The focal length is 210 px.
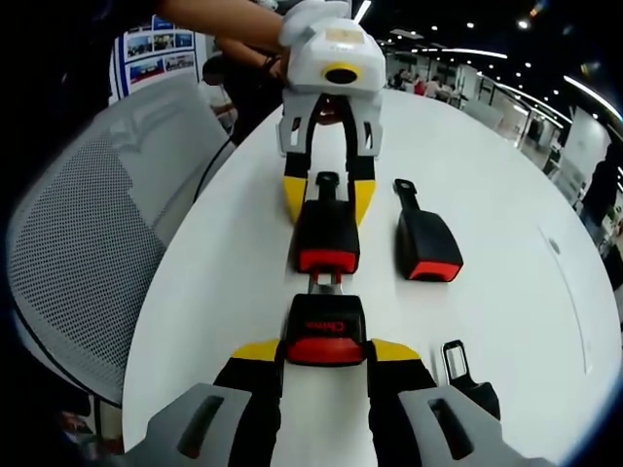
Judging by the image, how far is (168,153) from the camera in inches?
10.06

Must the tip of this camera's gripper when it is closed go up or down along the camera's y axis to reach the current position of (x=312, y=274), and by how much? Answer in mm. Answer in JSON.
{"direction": "up", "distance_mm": 35}

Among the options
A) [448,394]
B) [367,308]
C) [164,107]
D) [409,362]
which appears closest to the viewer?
[448,394]

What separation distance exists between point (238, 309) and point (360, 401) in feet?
0.382

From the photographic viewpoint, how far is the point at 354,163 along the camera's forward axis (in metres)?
0.183

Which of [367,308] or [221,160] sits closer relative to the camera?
[367,308]

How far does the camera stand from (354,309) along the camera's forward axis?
0.394ft

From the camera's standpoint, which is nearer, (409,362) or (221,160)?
(409,362)

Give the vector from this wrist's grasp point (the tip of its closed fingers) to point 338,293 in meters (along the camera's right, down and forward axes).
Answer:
(0.011, -0.022, 0.029)

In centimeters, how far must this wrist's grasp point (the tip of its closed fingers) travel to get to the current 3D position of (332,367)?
2.7

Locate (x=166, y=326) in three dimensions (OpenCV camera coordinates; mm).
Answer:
(-134, 75, 135)

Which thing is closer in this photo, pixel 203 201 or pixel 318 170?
pixel 203 201

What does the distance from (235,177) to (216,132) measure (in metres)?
0.131

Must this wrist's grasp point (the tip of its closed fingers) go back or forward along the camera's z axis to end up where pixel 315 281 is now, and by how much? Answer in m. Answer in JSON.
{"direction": "forward", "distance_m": 0.036}

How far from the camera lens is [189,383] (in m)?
0.107

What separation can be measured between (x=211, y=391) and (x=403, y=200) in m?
0.253

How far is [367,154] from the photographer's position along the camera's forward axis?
18.0 cm

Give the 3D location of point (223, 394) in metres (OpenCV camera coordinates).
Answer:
(-0.033, 0.053, 0.051)

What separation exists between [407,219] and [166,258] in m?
0.254

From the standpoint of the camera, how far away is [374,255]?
18.9 centimetres

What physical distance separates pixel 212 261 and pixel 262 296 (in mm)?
66

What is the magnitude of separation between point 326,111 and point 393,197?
0.439 ft

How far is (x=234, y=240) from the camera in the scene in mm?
199

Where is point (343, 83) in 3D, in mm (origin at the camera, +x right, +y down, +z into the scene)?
(18, -116, 119)

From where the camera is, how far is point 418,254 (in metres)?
0.153

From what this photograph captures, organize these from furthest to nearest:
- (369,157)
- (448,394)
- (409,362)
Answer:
(369,157) > (409,362) > (448,394)

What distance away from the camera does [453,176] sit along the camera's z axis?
29.9cm
